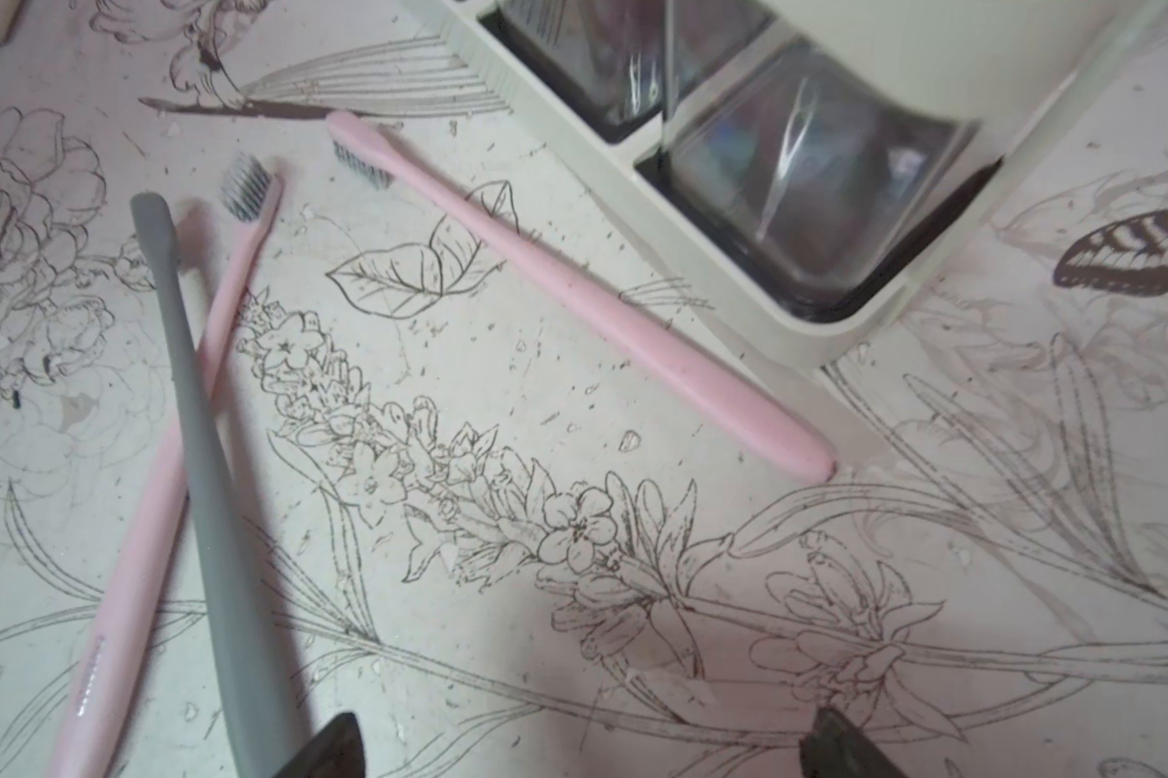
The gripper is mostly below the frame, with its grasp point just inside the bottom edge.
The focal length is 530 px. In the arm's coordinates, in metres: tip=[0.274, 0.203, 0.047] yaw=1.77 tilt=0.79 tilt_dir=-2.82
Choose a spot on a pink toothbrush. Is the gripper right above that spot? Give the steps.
Pink toothbrush: pixel (710, 386)
Spot straight below the gripper: (604, 715)
Error right in the picture ≈ 0.030 m
Error up in the picture ≈ 0.080 m
Picture right, in the arm's axes = (cos(yaw), sin(yaw)) = (cos(1.77), sin(1.77)) = (-0.198, 0.980)
Picture up, in the arm's axes = (-sin(yaw), cos(yaw)) = (-0.980, -0.198)
Move = error right × picture right + error up × picture up = 0.030 × (-0.198, 0.980) + 0.080 × (-0.980, -0.198) = (-0.084, 0.014) m
Target = tip + move = (0.274, 0.203) + (-0.084, 0.014) = (0.190, 0.217) m
Distance to move = √((-0.084)² + 0.014²) = 0.085 m
Lined up (within 0.02 m)? 0.085 ≥ 0.02, so no
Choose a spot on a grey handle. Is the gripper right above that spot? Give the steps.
Grey handle: pixel (263, 718)
Spot straight below the gripper: (604, 715)
Error right in the picture ≈ -0.087 m
Error up in the picture ≈ -0.003 m
Picture right, in the arm's axes = (cos(yaw), sin(yaw)) = (cos(1.77), sin(1.77)) = (-0.198, 0.980)
Picture up, in the arm's axes = (-sin(yaw), cos(yaw)) = (-0.980, -0.198)
Move = error right × picture right + error up × picture up = -0.087 × (-0.198, 0.980) + (-0.003) × (-0.980, -0.198) = (0.020, -0.085) m
Target = tip + move = (0.274, 0.203) + (0.020, -0.085) = (0.294, 0.118) m
Distance to move = √(0.020² + (-0.085)²) = 0.087 m
Lined up (within 0.02 m)? 0.087 ≥ 0.02, so no
